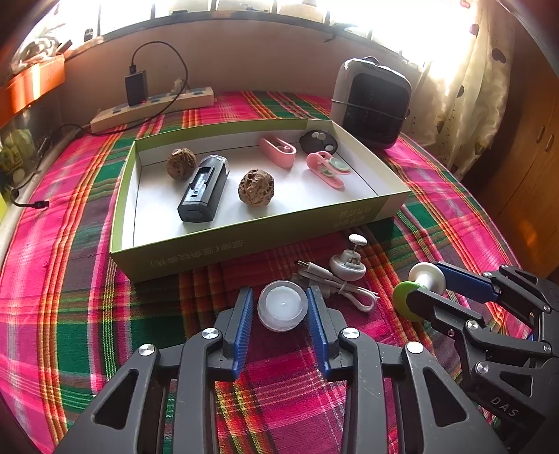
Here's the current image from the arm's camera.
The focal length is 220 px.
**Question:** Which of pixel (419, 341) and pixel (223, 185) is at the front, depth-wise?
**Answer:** Pixel (419, 341)

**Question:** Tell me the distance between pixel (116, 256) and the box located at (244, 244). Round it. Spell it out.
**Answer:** Three inches

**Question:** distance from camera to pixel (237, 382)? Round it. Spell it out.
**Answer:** Four inches

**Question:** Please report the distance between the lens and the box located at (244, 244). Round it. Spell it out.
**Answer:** Five inches

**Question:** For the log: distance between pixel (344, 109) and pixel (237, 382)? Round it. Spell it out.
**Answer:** Twelve inches

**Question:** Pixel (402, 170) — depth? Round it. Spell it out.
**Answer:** Eleven inches

